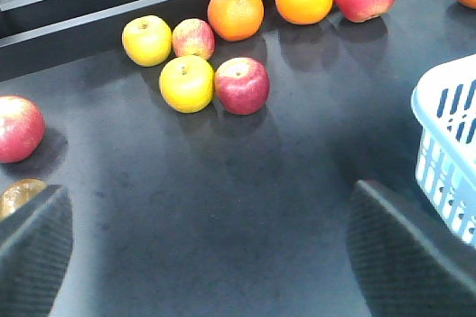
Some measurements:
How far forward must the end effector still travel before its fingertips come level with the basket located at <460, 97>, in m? 0.330 m
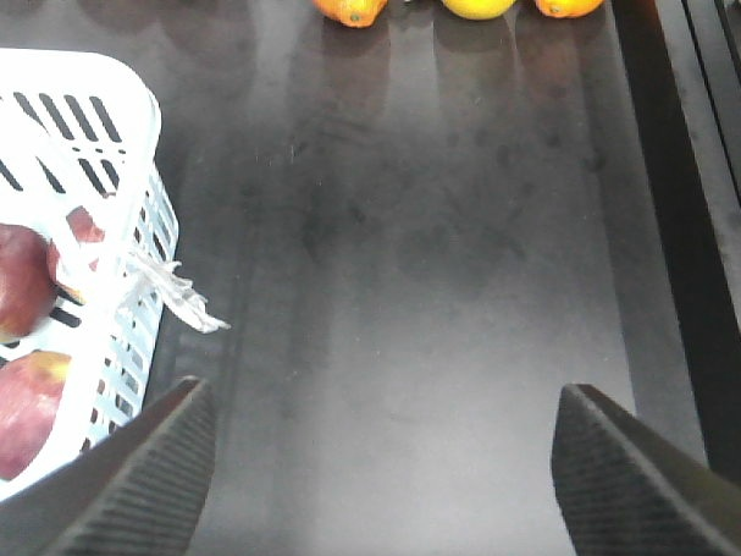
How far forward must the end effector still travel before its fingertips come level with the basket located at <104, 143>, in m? 0.339 m
